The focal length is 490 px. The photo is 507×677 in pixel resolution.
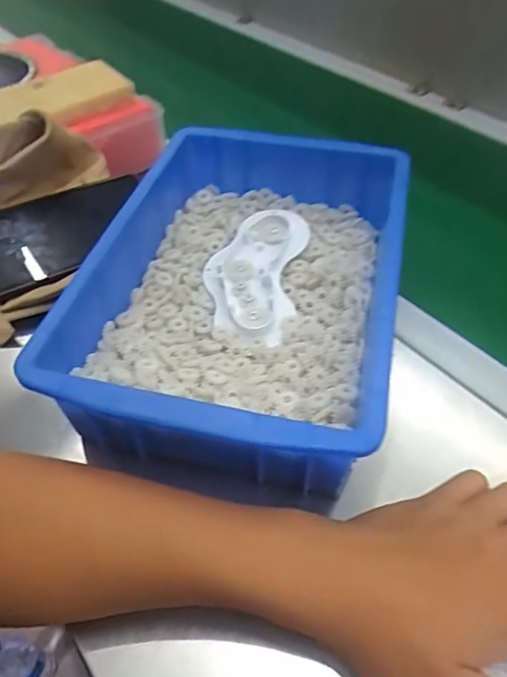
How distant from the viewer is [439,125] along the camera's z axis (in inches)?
25.22

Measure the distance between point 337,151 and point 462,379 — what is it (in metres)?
0.22

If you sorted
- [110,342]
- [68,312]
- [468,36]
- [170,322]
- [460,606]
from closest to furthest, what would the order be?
[460,606] → [68,312] → [110,342] → [170,322] → [468,36]

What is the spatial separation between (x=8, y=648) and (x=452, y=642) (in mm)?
862

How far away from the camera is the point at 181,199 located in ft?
1.48

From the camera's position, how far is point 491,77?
708mm

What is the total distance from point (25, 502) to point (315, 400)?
0.553ft

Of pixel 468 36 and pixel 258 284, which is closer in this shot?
pixel 258 284

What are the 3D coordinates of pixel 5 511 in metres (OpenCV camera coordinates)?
(-0.121, 0.085, 0.240)

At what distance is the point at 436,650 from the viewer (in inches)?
8.41

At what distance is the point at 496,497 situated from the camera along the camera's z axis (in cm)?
27.5

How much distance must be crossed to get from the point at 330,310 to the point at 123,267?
16.1 cm

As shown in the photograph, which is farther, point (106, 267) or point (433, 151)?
point (433, 151)

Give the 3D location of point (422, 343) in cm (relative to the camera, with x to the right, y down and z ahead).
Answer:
(13.1, 0.4, 38.0)

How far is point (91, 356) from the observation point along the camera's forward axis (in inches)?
13.12

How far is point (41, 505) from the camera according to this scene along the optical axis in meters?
0.24

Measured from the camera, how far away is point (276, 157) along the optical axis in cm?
44.9

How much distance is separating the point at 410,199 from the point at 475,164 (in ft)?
0.44

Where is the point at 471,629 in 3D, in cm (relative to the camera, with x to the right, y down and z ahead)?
(9.8, 13.1, 22.0)

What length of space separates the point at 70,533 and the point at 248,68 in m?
0.96

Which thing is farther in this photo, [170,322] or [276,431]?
[170,322]

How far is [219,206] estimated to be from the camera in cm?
46.6

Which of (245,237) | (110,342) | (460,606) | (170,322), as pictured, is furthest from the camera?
(245,237)
